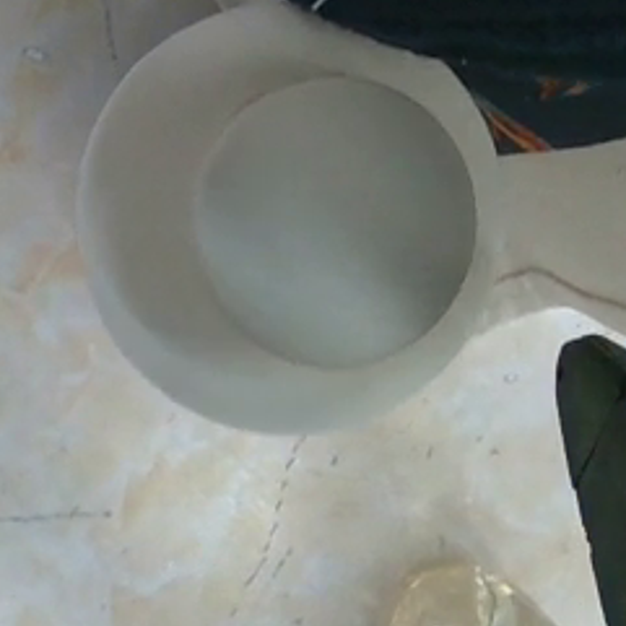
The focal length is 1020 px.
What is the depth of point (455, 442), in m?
0.301
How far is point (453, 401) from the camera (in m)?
0.300
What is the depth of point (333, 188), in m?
0.134
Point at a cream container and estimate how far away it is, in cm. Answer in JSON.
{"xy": [284, 219], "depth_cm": 13.4}
